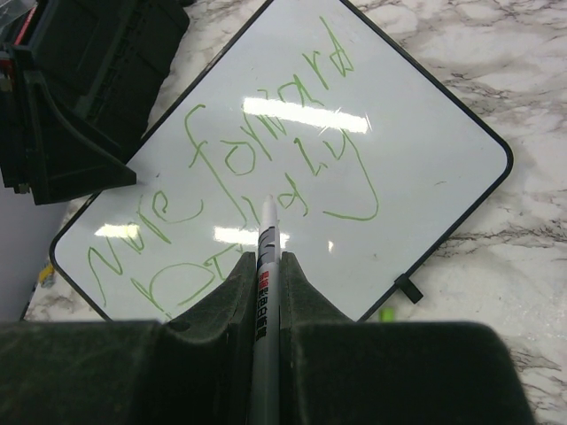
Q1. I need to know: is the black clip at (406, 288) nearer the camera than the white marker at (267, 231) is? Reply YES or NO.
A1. NO.

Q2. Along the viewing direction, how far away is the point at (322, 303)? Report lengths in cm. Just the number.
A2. 9.0

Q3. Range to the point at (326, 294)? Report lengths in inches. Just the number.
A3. 14.4

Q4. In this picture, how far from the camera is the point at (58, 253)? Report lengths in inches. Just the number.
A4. 15.4

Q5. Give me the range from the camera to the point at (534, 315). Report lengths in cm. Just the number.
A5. 31.7

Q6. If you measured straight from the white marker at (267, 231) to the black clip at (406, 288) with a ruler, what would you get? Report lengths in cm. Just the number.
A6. 23.6

